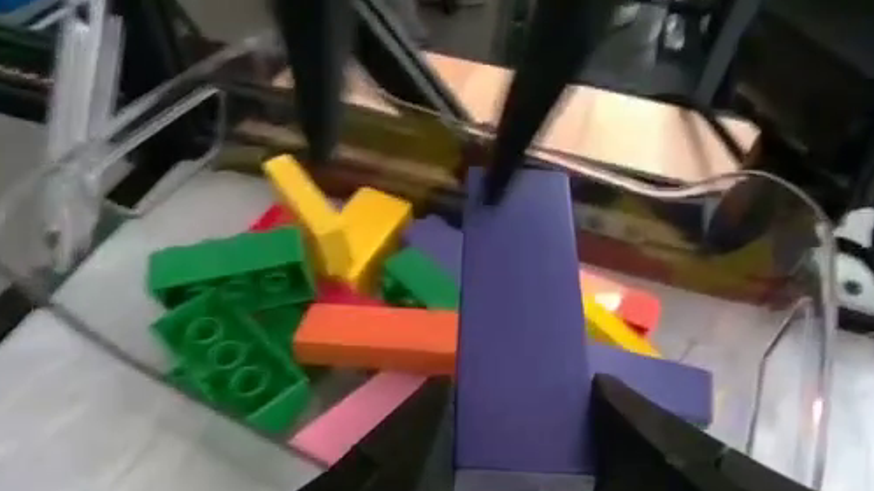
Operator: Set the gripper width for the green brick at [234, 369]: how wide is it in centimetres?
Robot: 3.6 centimeters
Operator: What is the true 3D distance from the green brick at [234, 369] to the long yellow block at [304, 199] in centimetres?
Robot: 8.7 centimeters
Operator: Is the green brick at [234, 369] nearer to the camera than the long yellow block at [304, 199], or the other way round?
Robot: the green brick
